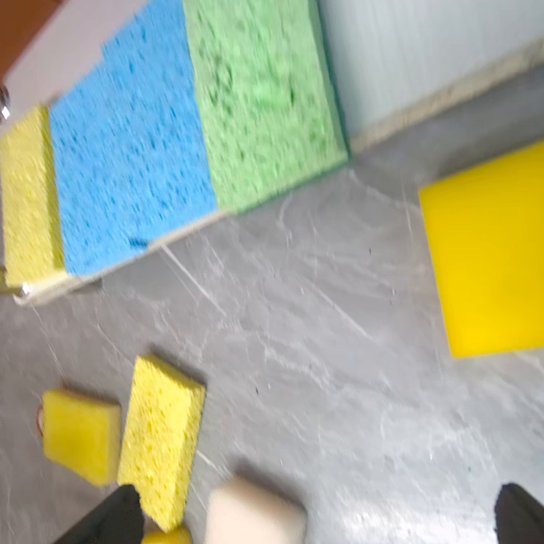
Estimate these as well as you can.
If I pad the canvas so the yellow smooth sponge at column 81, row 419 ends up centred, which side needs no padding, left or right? right
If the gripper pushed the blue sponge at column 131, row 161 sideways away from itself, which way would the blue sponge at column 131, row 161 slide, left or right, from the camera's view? left
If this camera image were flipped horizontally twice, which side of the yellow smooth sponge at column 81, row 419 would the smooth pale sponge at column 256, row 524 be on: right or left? right
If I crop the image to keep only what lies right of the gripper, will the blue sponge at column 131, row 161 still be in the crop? no
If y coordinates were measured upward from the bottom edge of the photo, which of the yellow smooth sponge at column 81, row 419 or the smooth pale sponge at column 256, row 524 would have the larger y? the yellow smooth sponge
